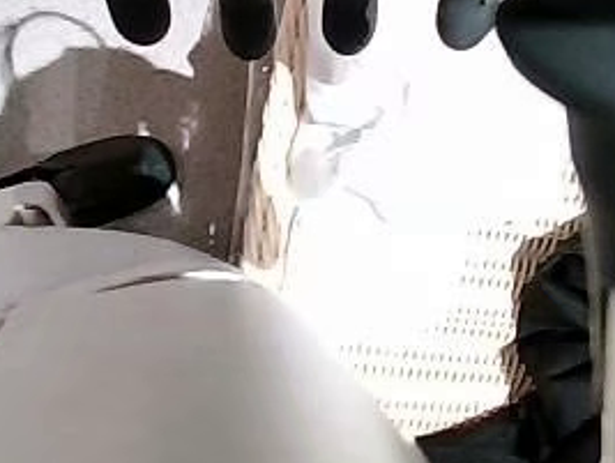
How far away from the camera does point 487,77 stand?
0.427m

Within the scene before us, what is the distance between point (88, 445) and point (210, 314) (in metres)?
0.044

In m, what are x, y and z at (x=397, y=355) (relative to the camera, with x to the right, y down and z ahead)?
(0.057, 0.081, 0.470)

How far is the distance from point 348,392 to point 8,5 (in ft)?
1.958

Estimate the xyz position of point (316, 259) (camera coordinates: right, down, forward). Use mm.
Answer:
(5, 17, 439)

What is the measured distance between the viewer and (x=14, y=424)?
3.84 inches

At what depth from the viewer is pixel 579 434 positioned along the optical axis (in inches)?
17.41

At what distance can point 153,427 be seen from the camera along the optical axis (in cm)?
8.9

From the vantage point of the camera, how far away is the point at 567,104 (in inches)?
2.79

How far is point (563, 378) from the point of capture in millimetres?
450

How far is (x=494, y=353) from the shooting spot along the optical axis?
0.481 metres

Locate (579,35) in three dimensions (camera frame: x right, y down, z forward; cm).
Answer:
(2.3, -1.7, 6.3)

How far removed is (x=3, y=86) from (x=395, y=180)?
14.94 inches

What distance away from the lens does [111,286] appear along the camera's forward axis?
141 mm

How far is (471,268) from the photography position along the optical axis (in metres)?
0.464

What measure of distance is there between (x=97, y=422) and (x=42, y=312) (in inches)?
2.12
